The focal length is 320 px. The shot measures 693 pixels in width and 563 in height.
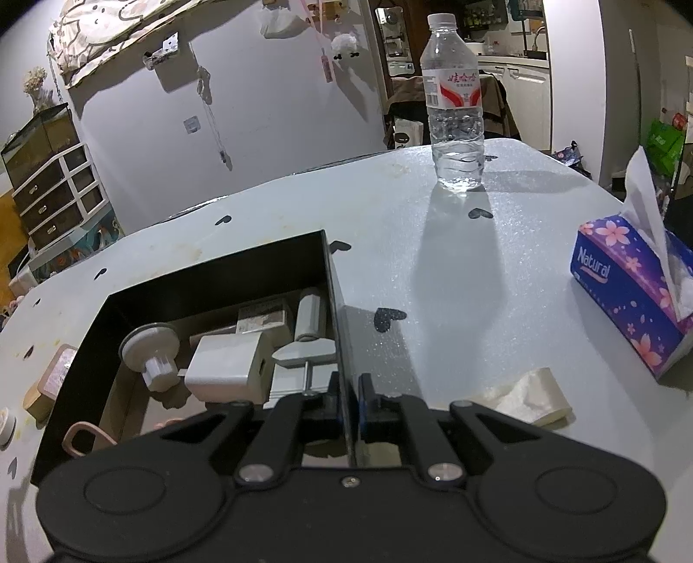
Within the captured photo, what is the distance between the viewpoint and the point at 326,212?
0.38 metres

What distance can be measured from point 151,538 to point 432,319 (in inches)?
8.33

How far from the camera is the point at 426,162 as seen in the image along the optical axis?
0.45 m

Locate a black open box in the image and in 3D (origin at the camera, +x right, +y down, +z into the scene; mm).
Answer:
(207,276), at (-107, -17, 219)

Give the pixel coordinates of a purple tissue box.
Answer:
(628, 289)

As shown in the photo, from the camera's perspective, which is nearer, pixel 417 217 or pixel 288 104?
pixel 417 217

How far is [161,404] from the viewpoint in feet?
0.67

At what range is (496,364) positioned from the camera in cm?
18.4

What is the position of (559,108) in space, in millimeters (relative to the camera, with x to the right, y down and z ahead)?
(1089, -1021, 1221)

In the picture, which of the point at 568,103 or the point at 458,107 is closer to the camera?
the point at 458,107

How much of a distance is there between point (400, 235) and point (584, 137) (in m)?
1.55

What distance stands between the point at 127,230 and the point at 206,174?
0.44 meters

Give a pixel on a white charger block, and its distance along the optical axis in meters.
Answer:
(229,368), 0.183 meters

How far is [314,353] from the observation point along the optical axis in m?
0.19

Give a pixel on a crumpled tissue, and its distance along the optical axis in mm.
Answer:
(528,394), 152 mm

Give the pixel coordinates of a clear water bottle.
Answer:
[455, 100]

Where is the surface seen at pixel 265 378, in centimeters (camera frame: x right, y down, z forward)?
(-5.5, 4.9, 19.4)

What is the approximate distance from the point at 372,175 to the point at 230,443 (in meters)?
0.44

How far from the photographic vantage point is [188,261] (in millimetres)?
368

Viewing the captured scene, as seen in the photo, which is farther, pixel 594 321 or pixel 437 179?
pixel 437 179

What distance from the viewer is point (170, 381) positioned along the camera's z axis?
20.4 cm

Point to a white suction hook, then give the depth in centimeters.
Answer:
[150,351], 19.9 centimeters

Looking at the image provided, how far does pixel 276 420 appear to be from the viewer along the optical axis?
76 mm
